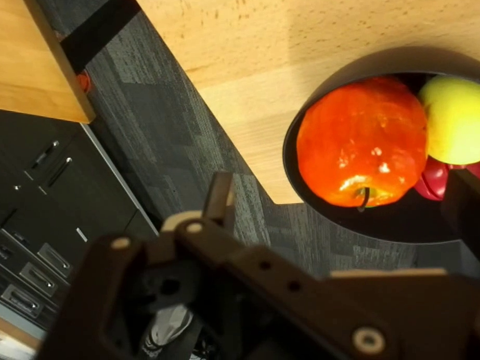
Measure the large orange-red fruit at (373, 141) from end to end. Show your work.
Real size: about 7.3 cm
Endpoints: (296, 144), (426, 139)
Size in pixels = sqrt((426 - 296)^2 + (144 - 139)^2) = 130 px
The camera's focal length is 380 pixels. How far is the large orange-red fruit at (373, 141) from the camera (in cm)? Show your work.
Depth = focal length * real size / size in pixels = 380 * 7.3 / 130 = 21.3 cm
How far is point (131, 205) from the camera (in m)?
2.116
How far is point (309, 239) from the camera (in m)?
2.143
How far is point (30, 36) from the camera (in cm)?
55.6
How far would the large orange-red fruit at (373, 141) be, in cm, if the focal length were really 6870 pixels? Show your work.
Depth = focal length * real size / size in pixels = 6870 * 7.3 / 130 = 385.8 cm
